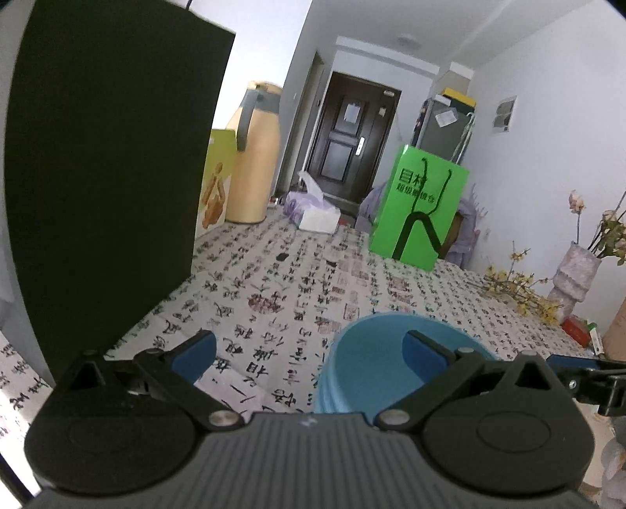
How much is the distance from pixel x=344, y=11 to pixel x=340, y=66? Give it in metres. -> 1.54
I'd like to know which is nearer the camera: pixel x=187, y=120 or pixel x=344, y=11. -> pixel x=187, y=120
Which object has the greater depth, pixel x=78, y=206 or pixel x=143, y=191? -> pixel x=143, y=191
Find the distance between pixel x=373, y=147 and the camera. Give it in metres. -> 4.85
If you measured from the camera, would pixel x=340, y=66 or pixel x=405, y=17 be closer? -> pixel x=405, y=17
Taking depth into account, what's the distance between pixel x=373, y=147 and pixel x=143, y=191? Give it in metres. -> 5.15
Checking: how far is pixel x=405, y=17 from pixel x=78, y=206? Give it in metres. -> 3.93
